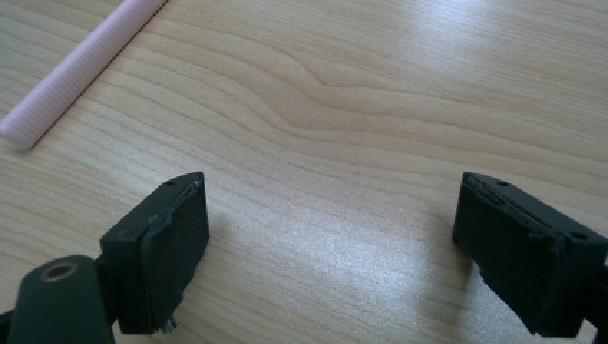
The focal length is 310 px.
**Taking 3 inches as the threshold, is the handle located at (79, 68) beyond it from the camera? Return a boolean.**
True

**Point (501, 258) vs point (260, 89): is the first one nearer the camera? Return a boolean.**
True

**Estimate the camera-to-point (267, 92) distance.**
5 inches

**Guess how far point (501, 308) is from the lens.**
4 inches

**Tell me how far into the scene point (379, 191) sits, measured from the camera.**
4 inches

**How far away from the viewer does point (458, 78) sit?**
5 inches

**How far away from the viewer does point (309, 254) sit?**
4 inches

